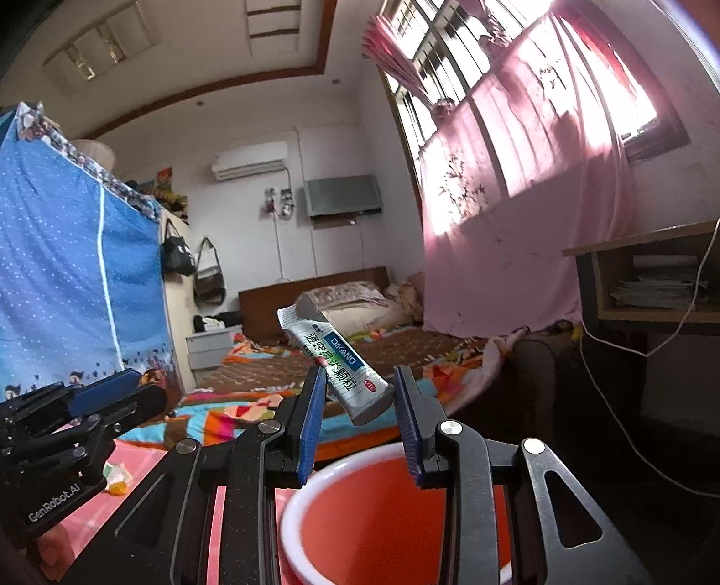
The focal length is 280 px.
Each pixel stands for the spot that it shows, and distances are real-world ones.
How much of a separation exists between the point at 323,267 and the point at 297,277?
0.859 ft

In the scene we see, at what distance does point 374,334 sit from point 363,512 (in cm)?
167.8

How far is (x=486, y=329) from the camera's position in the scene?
1267 millimetres

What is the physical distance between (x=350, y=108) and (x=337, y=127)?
35.1cm

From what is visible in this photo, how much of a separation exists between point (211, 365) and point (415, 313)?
5.450ft

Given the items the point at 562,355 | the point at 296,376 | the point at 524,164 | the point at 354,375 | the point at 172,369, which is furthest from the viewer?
the point at 172,369

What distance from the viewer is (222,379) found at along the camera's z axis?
122.8cm

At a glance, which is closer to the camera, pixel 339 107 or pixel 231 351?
pixel 231 351

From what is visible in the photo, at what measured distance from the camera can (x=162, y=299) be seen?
1615 mm

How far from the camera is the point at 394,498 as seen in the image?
315 millimetres

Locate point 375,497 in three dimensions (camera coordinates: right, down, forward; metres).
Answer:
(0.023, 0.282, 0.312)

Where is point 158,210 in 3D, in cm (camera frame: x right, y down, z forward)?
(-149.7, -62.6, 163.5)

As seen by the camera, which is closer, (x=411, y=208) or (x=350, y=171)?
(x=411, y=208)

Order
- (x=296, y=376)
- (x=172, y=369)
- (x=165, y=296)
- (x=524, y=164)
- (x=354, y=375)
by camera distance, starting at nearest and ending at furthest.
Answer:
(x=354, y=375), (x=524, y=164), (x=296, y=376), (x=172, y=369), (x=165, y=296)

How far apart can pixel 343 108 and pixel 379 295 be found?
229.1 cm

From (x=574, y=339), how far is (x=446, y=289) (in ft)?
3.574

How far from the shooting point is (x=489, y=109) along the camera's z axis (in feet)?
3.229

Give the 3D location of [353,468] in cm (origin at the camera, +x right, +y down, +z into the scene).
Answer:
(-0.7, 23.1, 31.8)

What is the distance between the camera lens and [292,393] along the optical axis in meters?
0.904

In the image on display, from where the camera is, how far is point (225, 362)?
1.732 metres

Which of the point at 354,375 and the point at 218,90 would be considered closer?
the point at 354,375

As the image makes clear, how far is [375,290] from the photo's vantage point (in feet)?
7.205

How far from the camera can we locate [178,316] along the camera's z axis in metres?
1.890
